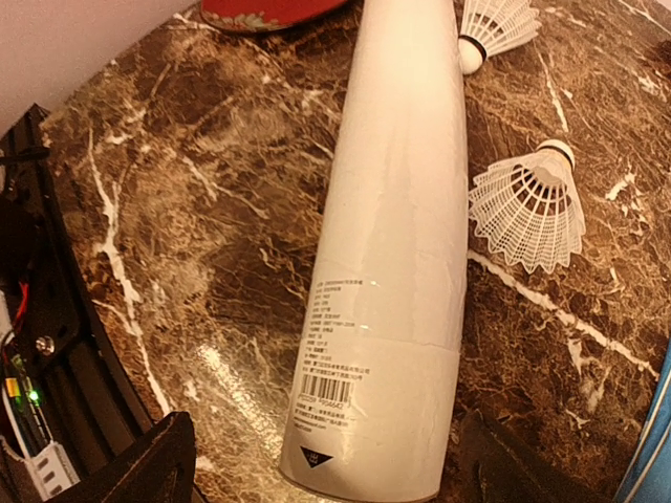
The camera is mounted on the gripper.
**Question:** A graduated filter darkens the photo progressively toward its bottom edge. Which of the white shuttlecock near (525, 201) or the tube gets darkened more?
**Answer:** The tube

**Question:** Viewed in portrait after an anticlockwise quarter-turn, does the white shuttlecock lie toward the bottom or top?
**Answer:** Top

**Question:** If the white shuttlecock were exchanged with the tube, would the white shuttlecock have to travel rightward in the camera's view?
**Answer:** No

